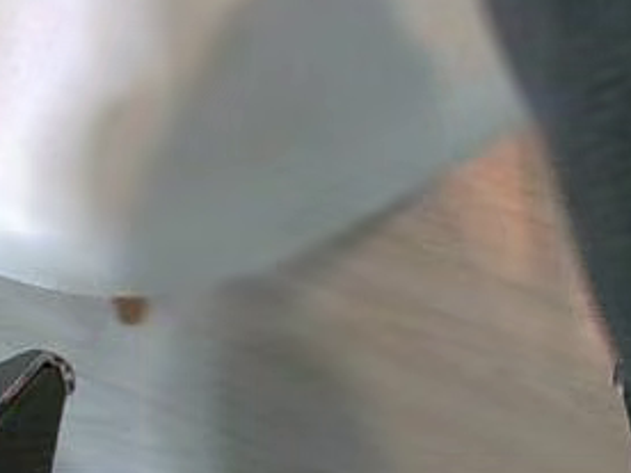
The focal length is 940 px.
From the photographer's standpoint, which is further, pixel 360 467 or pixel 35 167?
pixel 360 467

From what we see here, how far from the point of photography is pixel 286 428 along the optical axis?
2.091ft

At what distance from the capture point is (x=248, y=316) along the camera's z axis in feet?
2.136

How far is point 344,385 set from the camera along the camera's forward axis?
0.639 m

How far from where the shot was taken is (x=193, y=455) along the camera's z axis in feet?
2.100

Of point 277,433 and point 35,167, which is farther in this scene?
point 277,433

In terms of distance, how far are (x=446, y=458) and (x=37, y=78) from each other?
438 mm

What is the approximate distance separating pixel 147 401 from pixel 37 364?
55.6 cm

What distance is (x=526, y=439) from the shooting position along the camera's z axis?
2.052 feet

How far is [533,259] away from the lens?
2.101 ft

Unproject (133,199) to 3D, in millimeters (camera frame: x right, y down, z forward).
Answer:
(-55, -11, 278)

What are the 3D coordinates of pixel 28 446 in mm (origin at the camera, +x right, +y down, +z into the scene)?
(-31, 22, 97)

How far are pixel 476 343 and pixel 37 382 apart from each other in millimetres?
554

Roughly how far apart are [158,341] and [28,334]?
0.097m

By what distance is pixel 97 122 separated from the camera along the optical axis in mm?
278

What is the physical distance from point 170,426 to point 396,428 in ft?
0.514

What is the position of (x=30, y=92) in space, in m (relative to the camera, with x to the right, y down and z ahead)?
(-0.084, -0.043, 0.274)

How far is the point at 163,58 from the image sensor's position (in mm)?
280

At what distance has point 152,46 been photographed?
0.280 metres
